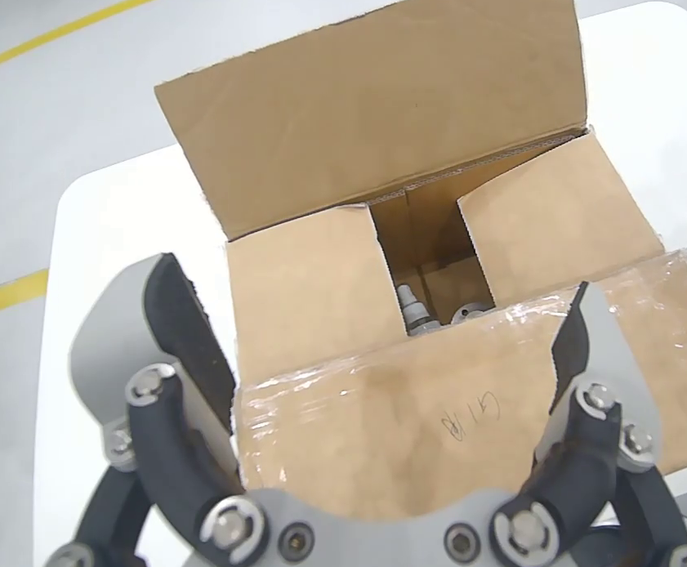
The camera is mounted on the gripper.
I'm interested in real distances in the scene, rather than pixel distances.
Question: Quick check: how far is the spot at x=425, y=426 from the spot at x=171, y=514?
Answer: ~0.193 m

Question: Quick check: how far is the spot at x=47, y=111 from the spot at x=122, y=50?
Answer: ~0.426 m

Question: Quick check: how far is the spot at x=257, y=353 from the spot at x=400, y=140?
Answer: ~0.191 m

